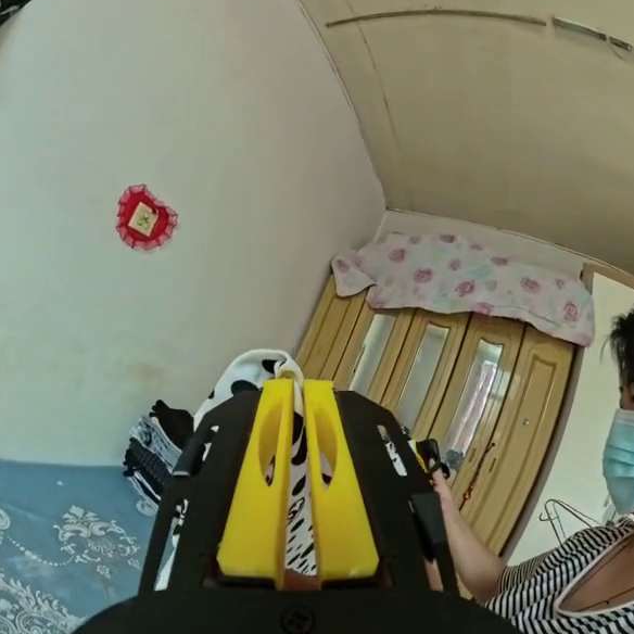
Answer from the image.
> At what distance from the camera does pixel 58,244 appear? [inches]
38.9 inches
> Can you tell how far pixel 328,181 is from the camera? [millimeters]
2718 millimeters
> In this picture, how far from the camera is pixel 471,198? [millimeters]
3255 millimeters
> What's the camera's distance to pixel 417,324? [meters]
2.504 meters
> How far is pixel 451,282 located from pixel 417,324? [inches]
17.7 inches
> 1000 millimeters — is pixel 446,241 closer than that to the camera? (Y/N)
N
